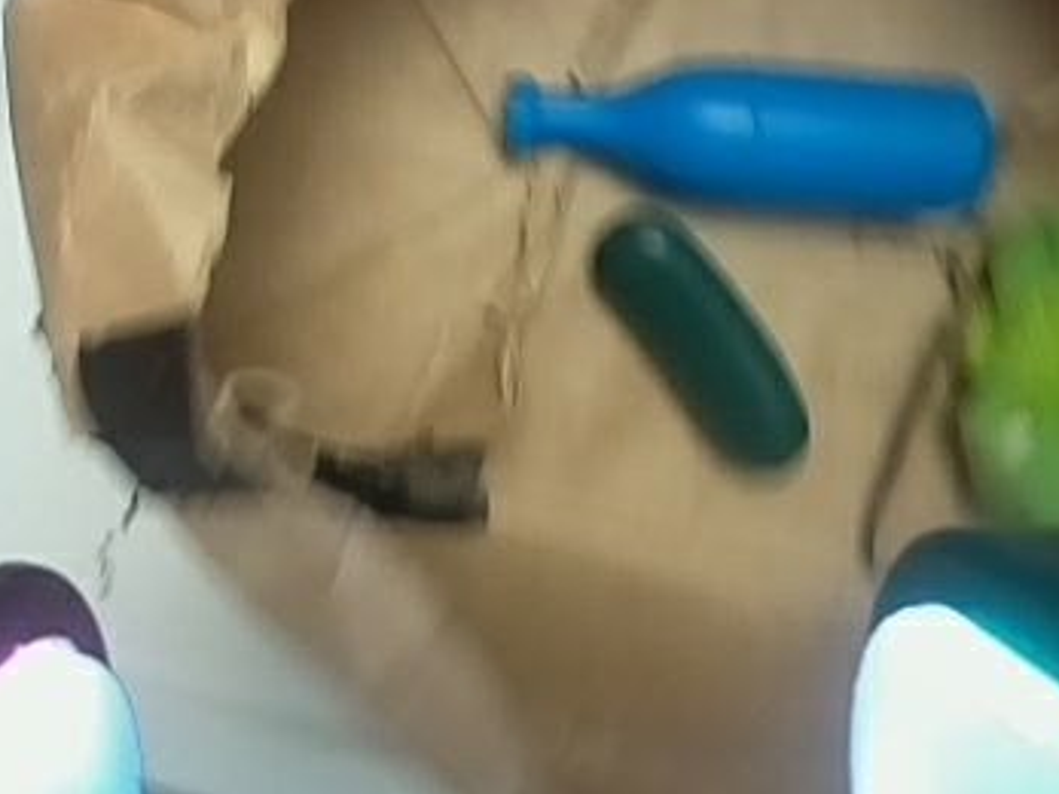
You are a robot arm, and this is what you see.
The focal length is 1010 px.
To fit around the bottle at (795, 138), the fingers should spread 0.032 m.
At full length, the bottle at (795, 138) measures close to 0.110 m.
